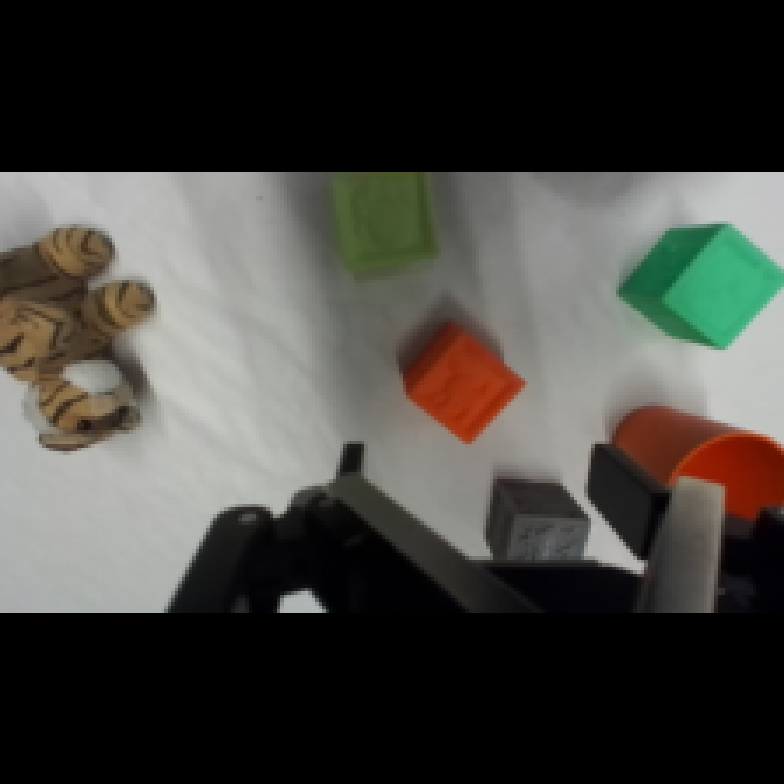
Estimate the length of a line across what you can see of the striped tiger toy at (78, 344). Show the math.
True span ≈ 13.9 cm
Edge pixels: (78, 225), (78, 449)
Span in the image = 449 - 225 = 224 px
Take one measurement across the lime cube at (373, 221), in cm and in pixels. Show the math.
True span ≈ 5.3 cm
Edge pixels: (338, 226), (432, 214)
Span in the image = √((432 - 338)² + (226 - 214)²) = 95 px
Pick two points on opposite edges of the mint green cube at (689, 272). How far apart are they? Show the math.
True span ≈ 7.8 cm
Edge pixels: (656, 242), (747, 324)
Span in the image = √((747 - 656)² + (324 - 242)²) = 122 px
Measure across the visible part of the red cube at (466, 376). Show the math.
True span ≈ 5.5 cm
Edge pixels: (432, 418), (488, 351)
Span in the image = √((488 - 432)² + (418 - 351)²) = 87 px
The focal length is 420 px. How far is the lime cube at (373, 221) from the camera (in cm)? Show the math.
Distance = focal length · true span / span in the image = 420 · 5.3 / 95 = 23.4 cm
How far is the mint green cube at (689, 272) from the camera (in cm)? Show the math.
Distance = focal length · true span / span in the image = 420 · 7.8 / 122 = 26.9 cm
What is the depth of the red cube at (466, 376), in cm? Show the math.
Distance = focal length · true span / span in the image = 420 · 5.5 / 87 = 26.6 cm
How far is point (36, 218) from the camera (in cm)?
27.7
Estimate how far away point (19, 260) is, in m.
0.257
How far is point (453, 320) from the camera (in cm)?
30.6
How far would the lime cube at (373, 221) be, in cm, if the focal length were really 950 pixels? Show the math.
Distance = focal length · true span / span in the image = 950 · 5.3 / 95 = 53.0 cm
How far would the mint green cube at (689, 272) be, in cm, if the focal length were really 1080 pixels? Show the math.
Distance = focal length · true span / span in the image = 1080 · 7.8 / 122 = 69.0 cm
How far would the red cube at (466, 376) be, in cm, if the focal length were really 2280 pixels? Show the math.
Distance = focal length · true span / span in the image = 2280 · 5.5 / 87 = 144.1 cm
